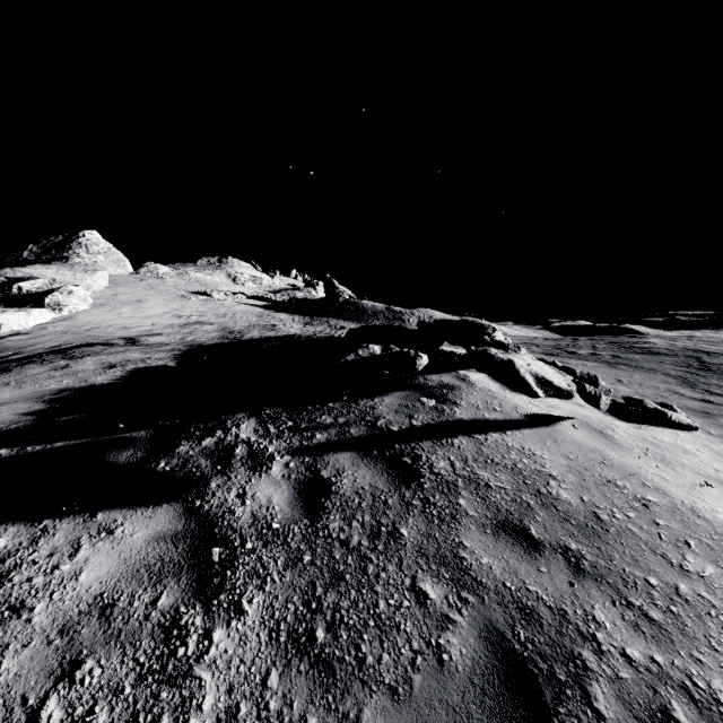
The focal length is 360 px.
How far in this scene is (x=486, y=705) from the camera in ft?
6.93

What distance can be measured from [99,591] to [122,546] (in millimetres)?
394

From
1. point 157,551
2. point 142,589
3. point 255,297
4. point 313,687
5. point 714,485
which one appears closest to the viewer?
point 313,687

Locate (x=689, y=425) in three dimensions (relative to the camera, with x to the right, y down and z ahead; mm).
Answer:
(5528, 1075, 6090)

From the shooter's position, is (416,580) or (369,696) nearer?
(369,696)

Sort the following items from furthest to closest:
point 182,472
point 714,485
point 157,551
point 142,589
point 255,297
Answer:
point 255,297 → point 714,485 → point 182,472 → point 157,551 → point 142,589

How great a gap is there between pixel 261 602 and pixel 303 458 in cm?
184

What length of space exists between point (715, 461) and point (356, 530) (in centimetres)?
510

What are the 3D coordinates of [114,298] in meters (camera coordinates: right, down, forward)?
(-20.64, -5.24, 30.23)

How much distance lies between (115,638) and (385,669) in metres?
1.73

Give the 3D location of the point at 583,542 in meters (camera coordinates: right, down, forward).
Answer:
(1.96, 1.60, 3.19)

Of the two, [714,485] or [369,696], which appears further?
[714,485]

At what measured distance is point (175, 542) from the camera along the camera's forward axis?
9.93 feet

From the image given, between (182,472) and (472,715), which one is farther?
(182,472)

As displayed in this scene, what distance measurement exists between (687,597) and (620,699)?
1.12 m

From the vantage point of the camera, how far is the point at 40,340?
17.5 metres

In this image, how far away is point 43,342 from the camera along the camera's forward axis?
672 inches

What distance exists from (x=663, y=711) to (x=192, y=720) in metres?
2.67

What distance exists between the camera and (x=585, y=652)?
237cm

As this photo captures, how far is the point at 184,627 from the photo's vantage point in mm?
2426

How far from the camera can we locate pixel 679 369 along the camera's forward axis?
11.6 metres

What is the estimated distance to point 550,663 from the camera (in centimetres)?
231

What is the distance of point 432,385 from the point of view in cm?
660
